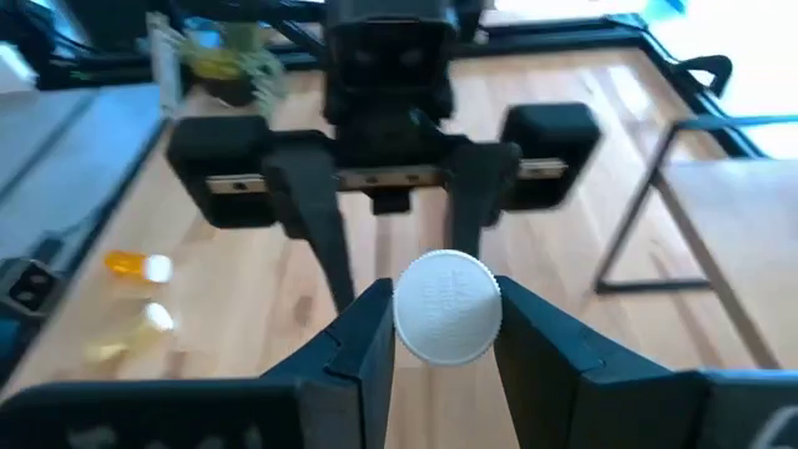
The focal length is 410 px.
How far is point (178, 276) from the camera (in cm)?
41.0
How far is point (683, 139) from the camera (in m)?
0.489
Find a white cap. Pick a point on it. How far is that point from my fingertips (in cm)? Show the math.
Where the fingertips would meet: at (446, 292), depth: about 10.9 cm
White cap: at (447, 294), depth: about 9.4 cm
Ahead = object depth - fingertip depth = 9.4 - 10.9 = -1.5 cm
Right of the fingertips: about -0.1 cm
Down from the fingertips: about -0.2 cm
Total distance = sqrt(ahead^2 + right^2 + down^2) = sqrt((-1.5)^2 + (-0.1)^2 + (-0.2)^2) = 1.5 cm
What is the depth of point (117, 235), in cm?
45.4
